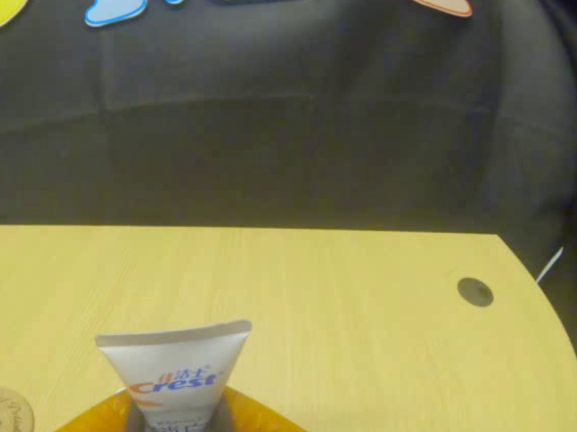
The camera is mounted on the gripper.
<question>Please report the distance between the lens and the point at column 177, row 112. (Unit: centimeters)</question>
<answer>42.2 cm</answer>
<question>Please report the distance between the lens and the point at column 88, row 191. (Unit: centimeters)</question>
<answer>46.6 cm</answer>
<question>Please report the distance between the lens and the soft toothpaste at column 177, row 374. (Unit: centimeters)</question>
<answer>8.8 cm</answer>
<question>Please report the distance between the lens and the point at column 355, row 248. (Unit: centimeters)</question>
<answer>41.5 cm</answer>
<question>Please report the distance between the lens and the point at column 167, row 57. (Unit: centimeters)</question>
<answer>38.9 cm</answer>
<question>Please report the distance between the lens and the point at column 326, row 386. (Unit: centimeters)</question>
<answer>23.0 cm</answer>
